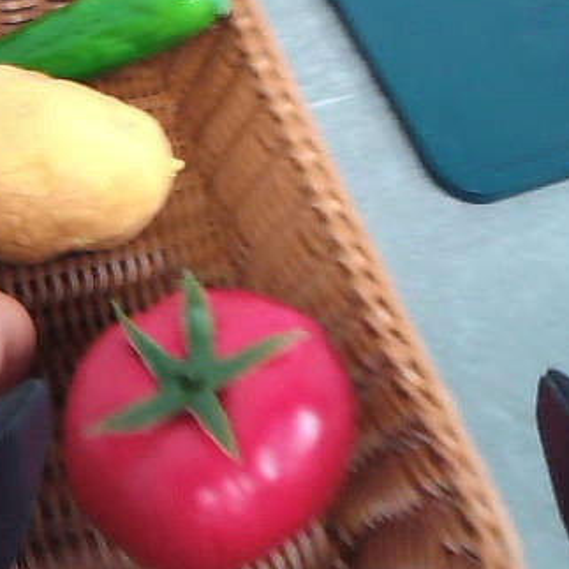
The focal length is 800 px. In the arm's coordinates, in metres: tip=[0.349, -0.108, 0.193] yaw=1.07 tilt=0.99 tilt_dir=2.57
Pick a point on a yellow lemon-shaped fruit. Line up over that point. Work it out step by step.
Yellow lemon-shaped fruit: at (11, 164)
Spot straight below the gripper: (261, 554)
Offset right in the picture ≈ -0.081 m
Offset up in the picture ≈ 0.110 m
Picture right, in the arm's axes = (cos(yaw), sin(yaw)) = (cos(1.07), sin(1.07)) = (0.480, 0.877)
Picture up, in the arm's axes = (-sin(yaw), cos(yaw)) = (-0.877, 0.480)
Move = offset right × picture right + offset up × picture up = -0.081 × (0.480, 0.877) + 0.110 × (-0.877, 0.480) = (-0.135, -0.018) m
Target = tip + move = (0.349, -0.108) + (-0.135, -0.018) = (0.214, -0.126) m
Distance to move = √((-0.135)² + (-0.018)²) = 0.136 m
Lined up to begin with (within 0.02 m)? 0.136 ≥ 0.02, so no
